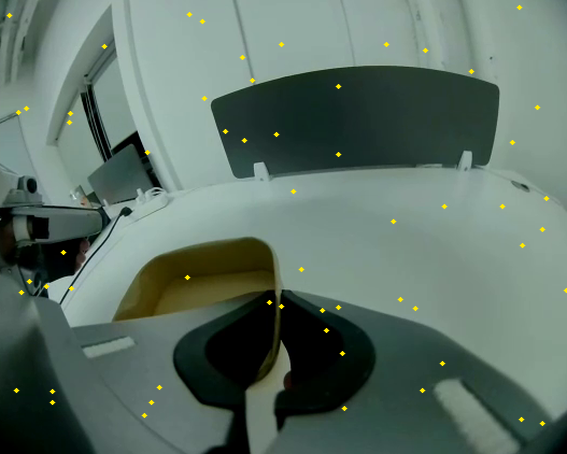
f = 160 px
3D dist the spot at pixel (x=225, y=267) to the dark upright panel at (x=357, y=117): 39.9 centimeters
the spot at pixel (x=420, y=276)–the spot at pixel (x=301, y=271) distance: 15.0 centimeters
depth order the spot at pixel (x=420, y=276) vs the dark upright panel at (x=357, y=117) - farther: the dark upright panel at (x=357, y=117)
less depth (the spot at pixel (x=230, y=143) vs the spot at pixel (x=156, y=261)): the spot at pixel (x=156, y=261)
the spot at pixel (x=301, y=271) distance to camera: 20.8 centimeters
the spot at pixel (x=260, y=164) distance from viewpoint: 42.7 centimeters
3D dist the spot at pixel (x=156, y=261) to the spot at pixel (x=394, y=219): 35.2 centimeters
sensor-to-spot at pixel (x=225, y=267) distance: 16.3 centimeters
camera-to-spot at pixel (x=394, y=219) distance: 24.3 centimeters
